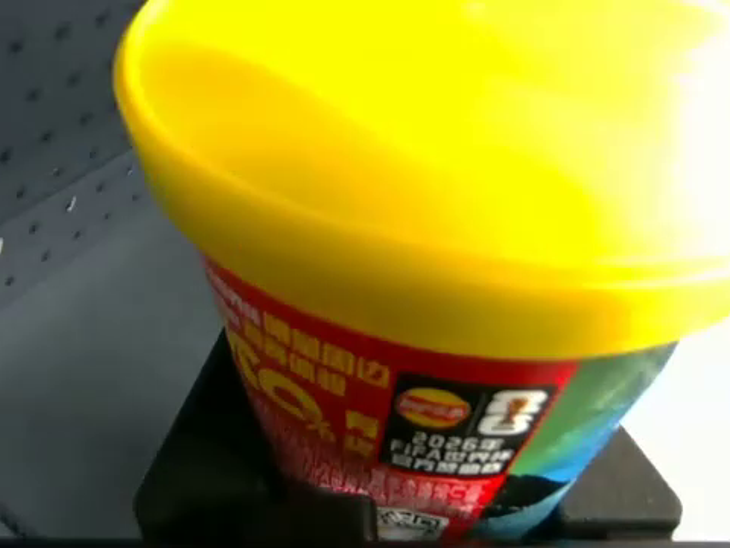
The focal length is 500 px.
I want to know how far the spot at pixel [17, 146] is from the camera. Its depth is about 26.9 cm.
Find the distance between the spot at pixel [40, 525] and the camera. I'd estimate 22.9 cm.
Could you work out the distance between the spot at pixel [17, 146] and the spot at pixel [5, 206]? I'd say 3.5 cm.
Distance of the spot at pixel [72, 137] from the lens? Approximately 29.9 cm.
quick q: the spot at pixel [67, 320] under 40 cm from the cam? Yes
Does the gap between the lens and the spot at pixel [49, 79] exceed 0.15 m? Yes
